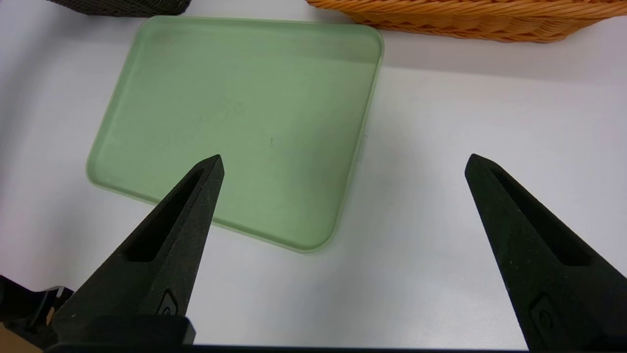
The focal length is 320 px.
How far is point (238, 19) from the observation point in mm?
431

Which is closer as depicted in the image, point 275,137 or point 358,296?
point 358,296

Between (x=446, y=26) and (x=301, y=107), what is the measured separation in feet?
0.59

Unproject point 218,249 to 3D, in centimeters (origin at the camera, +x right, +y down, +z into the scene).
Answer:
(-11.5, 8.3, 37.2)

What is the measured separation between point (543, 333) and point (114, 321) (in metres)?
0.09

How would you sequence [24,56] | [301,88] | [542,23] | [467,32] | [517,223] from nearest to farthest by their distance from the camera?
[517,223]
[542,23]
[467,32]
[301,88]
[24,56]

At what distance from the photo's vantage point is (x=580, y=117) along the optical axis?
293mm

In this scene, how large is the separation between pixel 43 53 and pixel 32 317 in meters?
0.47

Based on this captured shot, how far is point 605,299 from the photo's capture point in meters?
0.06

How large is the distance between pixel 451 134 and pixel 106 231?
451 mm

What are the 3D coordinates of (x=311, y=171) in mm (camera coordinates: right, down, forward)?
(-5, -8, 357)

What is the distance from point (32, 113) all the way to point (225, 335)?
508 millimetres

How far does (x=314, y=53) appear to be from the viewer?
1.284 ft

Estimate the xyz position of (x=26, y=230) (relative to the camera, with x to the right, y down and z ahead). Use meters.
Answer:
(-0.436, 0.078, 0.473)

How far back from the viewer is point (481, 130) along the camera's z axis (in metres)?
0.32

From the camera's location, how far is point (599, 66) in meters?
0.30

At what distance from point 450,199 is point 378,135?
9.9 cm

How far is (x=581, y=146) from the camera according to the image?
0.29 m

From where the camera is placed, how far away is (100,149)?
18.27 inches

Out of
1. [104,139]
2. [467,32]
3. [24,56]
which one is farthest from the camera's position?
[24,56]

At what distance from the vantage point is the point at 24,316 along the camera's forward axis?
0.55 metres

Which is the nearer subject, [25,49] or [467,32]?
[467,32]

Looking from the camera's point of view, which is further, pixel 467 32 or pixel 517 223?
pixel 467 32
